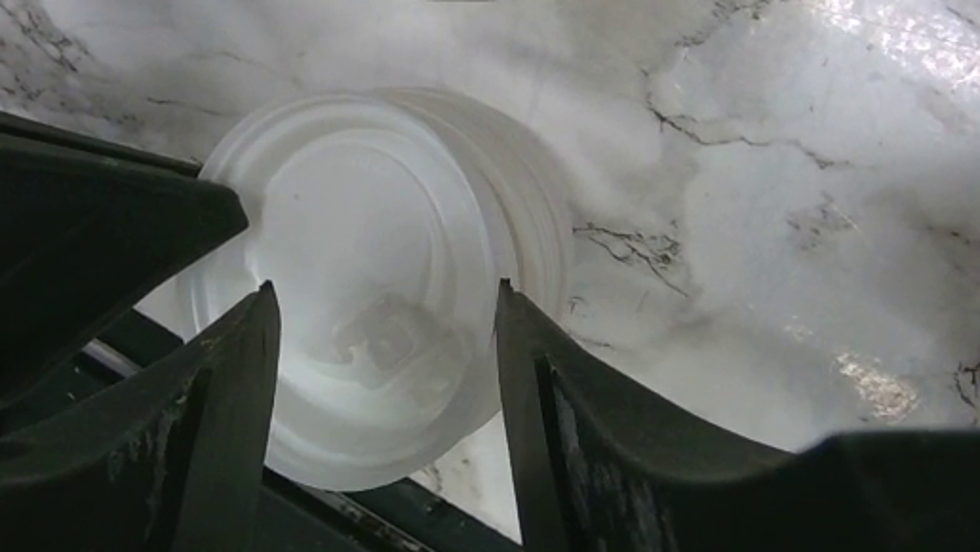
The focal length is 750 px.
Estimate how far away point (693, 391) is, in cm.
22.6
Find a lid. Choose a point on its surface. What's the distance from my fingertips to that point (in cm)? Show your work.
Where the fingertips would meet: at (385, 312), depth: about 14.9 cm
Lid: at (370, 238), depth: about 18.7 cm
Ahead = object depth - fingertip depth = 18.7 - 14.9 = 3.8 cm
Right of the fingertips: about -0.5 cm
Down from the fingertips: about -1.3 cm
Straight-line distance = sqrt(ahead^2 + right^2 + down^2) = sqrt(3.8^2 + (-0.5)^2 + (-1.3)^2) = 4.0 cm
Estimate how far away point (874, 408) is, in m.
0.21
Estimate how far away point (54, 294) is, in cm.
17.1
